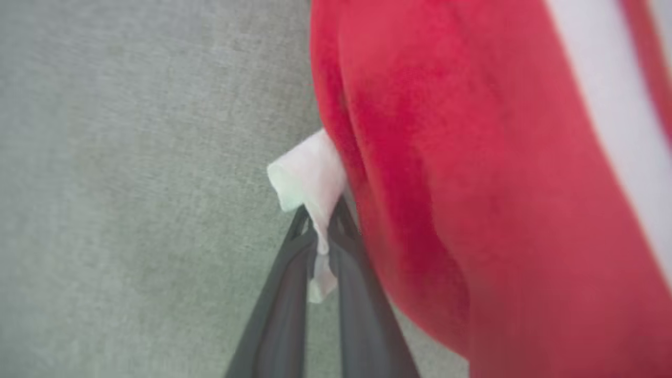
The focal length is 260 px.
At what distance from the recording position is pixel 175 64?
0.373ft

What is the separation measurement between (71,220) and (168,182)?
61 mm

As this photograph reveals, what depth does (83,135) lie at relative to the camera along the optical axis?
0.122 metres

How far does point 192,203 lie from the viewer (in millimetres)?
115

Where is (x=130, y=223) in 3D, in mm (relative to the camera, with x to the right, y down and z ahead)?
(-97, 21, 120)

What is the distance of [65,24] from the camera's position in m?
0.122

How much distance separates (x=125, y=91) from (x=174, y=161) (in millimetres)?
43

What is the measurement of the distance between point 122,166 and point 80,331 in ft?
0.305

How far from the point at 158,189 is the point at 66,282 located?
0.077 m

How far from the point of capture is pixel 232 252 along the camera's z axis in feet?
0.376

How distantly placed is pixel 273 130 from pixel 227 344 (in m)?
0.101

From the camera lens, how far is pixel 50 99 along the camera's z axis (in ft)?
0.408

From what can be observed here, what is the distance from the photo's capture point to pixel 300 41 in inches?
4.24

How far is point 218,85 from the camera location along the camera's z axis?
4.40 inches

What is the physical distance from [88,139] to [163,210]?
54 mm

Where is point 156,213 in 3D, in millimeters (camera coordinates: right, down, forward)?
(-83, 16, 118)

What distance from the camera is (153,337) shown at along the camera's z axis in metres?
0.121

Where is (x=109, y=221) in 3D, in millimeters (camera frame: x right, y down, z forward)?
(-109, 20, 121)
